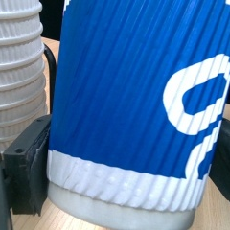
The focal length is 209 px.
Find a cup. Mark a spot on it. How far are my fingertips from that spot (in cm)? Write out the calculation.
Where the fingertips would meet: at (124, 128), depth ≈ 11.4 cm
Cup: at (133, 96), depth ≈ 5.4 cm
Forward = object depth − fingertip depth = 5.4 − 11.4 = -6.0 cm
Right of the fingertips ≈ -0.3 cm
Down from the fingertips ≈ -1.2 cm
Distance = √(forward² + right² + down²) = √((-6.0)² + (-0.3)² + (-1.2)²) = 6.1 cm
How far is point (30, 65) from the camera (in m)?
0.147
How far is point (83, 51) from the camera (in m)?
0.055
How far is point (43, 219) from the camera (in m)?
0.185
